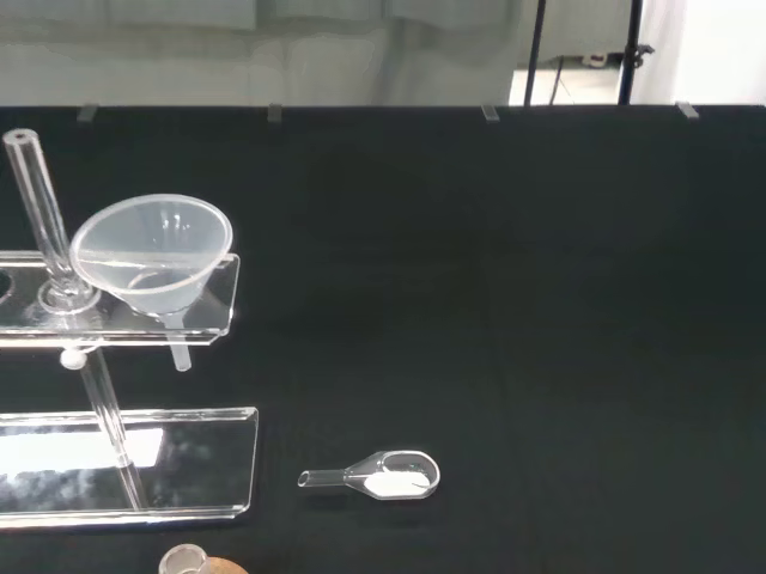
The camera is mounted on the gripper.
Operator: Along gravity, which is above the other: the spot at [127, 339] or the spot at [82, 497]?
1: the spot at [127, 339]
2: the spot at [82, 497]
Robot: 1
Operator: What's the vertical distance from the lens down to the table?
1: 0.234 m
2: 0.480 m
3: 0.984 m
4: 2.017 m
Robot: 2
